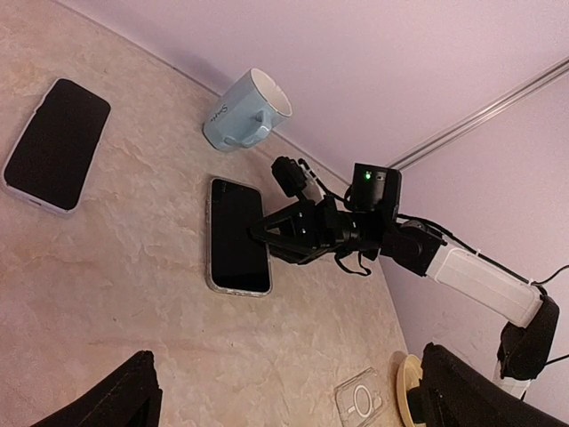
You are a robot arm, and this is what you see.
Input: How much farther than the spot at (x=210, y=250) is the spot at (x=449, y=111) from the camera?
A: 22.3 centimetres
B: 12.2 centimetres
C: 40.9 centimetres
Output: C
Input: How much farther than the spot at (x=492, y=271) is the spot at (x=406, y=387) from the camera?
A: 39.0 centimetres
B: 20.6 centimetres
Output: B
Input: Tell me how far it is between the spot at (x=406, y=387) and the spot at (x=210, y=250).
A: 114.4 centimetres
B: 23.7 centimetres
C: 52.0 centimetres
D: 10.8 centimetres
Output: C
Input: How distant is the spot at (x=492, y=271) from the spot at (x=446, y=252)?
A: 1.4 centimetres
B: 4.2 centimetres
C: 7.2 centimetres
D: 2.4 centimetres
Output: C
